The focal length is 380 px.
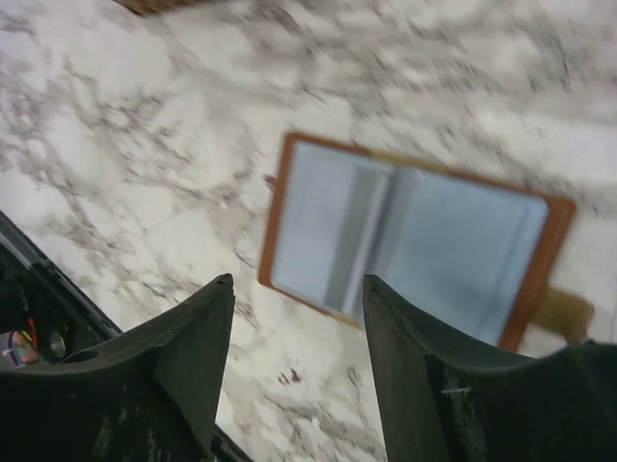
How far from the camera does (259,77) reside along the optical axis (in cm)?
24.7

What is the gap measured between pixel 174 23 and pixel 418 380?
30.5 centimetres

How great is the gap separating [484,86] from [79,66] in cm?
35.7

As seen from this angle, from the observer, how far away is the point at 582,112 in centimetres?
16.2

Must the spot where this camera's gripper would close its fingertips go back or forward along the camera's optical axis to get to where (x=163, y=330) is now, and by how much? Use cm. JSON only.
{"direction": "back", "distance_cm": 5.8}

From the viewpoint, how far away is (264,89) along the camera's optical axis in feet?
0.807

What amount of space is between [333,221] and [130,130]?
214mm

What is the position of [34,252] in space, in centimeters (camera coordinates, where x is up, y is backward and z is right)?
(-2.3, -44.8, -33.3)

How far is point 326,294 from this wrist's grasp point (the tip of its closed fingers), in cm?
8.4

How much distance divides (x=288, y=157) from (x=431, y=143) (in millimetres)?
85

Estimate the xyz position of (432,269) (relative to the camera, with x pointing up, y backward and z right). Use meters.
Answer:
(-0.019, -0.195, 0.062)

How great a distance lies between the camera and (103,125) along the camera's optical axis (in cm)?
34.3

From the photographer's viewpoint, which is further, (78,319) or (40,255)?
(40,255)

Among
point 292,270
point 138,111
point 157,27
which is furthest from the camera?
point 138,111

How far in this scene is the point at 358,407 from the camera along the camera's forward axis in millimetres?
241

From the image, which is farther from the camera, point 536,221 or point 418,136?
point 418,136

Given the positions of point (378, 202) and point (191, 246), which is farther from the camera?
point (191, 246)

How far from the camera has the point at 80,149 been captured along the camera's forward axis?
36.8 cm

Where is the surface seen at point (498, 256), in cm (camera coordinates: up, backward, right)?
(-1.1, -18.0, 9.0)

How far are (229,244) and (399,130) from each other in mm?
147

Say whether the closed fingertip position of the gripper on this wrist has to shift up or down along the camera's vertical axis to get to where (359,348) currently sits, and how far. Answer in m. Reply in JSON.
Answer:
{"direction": "down", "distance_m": 0.052}

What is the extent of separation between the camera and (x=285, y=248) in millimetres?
240

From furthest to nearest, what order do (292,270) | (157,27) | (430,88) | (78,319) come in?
(78,319), (157,27), (292,270), (430,88)

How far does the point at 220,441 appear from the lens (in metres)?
0.316

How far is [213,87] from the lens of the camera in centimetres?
26.8

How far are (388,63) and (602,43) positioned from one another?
9.3cm

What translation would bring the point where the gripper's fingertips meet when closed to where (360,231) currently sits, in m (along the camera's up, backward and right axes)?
(0.021, -0.064, 0.033)
